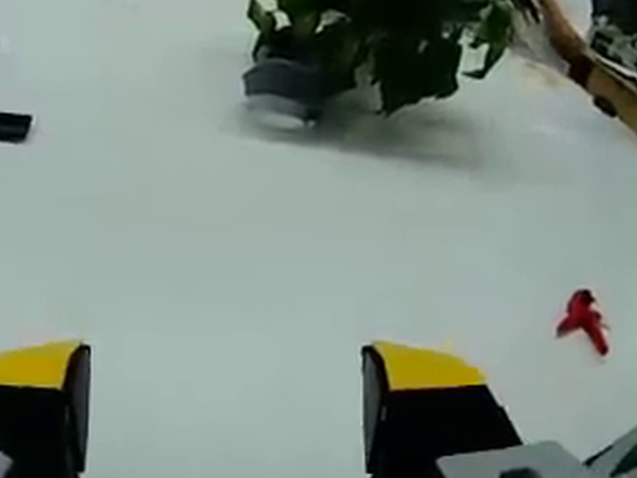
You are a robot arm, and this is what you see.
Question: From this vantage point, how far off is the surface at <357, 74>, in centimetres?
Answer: 55.2 centimetres

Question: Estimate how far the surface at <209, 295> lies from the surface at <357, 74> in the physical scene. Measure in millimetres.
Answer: 347 millimetres

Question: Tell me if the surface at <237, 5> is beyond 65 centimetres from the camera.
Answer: yes

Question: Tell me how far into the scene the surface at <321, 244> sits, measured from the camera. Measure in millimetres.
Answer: 428 millimetres

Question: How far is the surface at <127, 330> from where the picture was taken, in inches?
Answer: 11.6 inches

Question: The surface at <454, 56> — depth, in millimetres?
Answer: 587 millimetres

